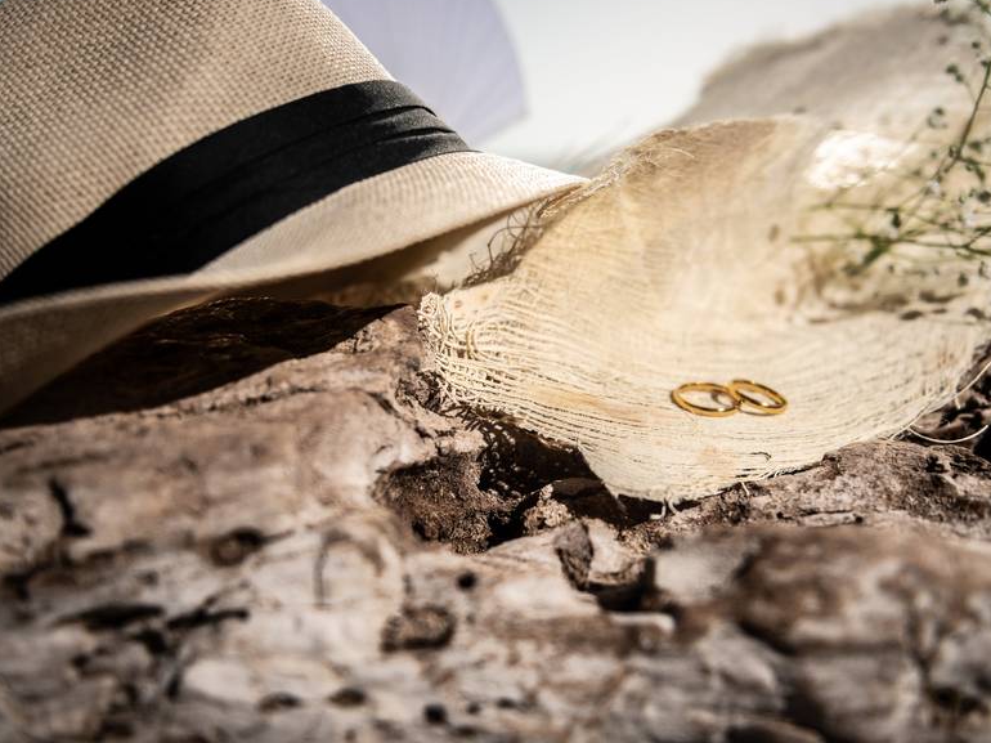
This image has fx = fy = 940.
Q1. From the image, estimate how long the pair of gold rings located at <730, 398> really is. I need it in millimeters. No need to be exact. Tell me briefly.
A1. Estimated 37 mm.

